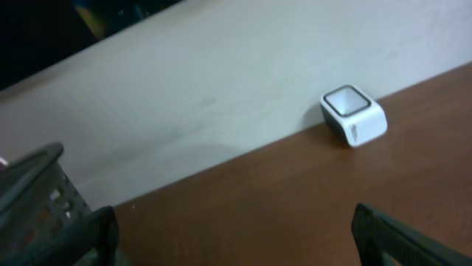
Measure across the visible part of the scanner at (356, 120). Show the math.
Physical span: about 14.0 cm
Edges: (340, 87), (367, 142)
Span in pixels = sqrt((367 - 340)^2 + (142 - 87)^2) = 61 px
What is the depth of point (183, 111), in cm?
60.2
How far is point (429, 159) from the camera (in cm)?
40.5
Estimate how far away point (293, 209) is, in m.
0.435
